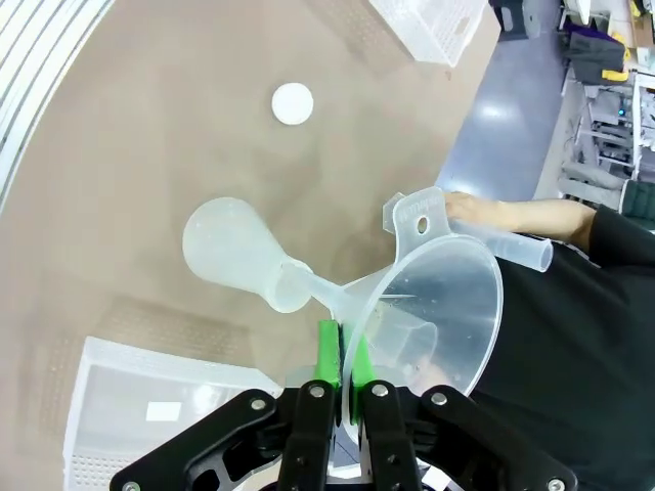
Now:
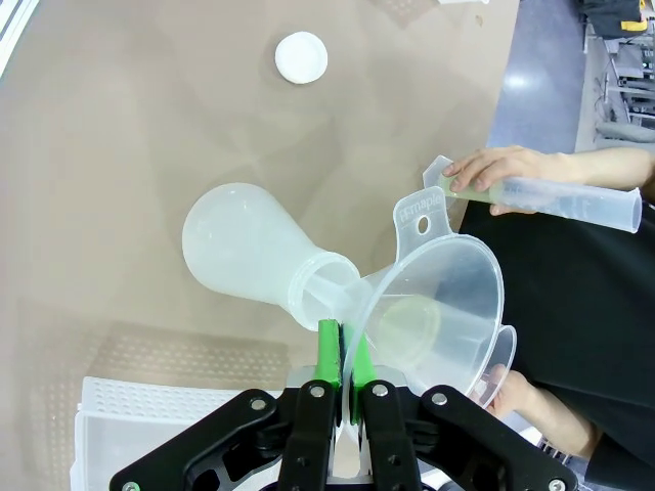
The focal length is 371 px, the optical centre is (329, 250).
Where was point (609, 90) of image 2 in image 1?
[581, 133]
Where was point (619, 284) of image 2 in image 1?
[530, 314]
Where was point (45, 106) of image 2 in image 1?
[88, 115]
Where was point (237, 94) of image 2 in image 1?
[239, 127]
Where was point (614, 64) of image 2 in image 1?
[590, 109]
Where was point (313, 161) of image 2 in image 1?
[290, 186]
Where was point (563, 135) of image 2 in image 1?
[527, 170]
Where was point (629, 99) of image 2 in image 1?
[601, 144]
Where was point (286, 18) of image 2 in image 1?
[285, 68]
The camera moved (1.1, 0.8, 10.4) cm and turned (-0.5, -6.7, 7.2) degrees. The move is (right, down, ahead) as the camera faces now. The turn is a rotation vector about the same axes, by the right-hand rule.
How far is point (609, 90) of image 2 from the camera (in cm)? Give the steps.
Same point in image 1: (581, 133)
Lens distortion: too large to triangulate
Estimated depth ≈ 343.2 cm
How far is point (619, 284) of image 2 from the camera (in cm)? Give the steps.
Same point in image 1: (530, 314)
Lens distortion: too large to triangulate
Estimated depth ≈ 35.8 cm
